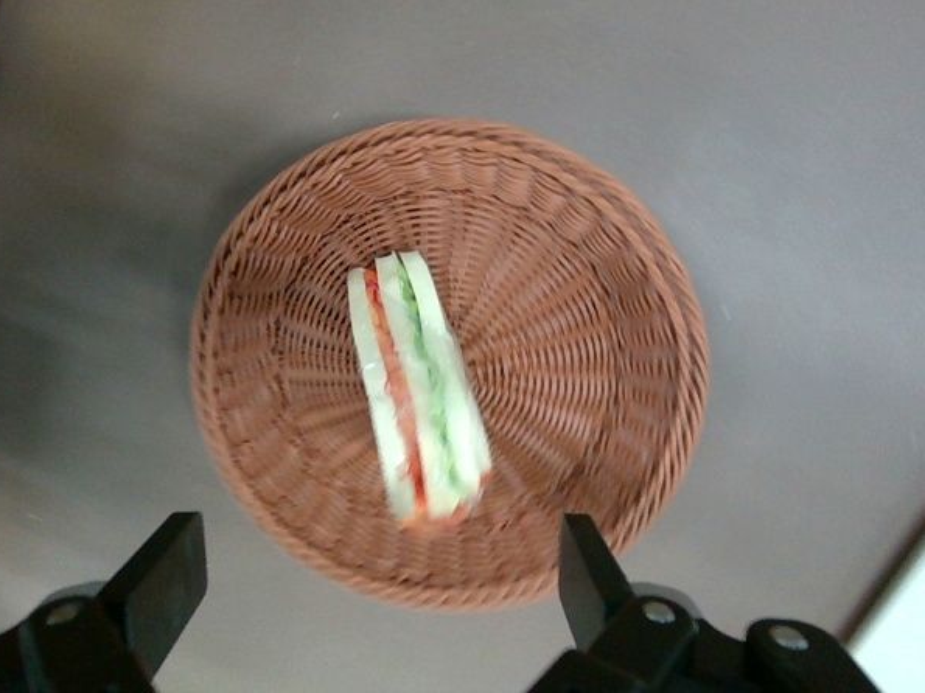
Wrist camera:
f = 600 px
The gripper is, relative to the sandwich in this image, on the left.
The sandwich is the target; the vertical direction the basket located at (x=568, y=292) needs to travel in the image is down.
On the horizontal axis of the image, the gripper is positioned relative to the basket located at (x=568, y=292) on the left.
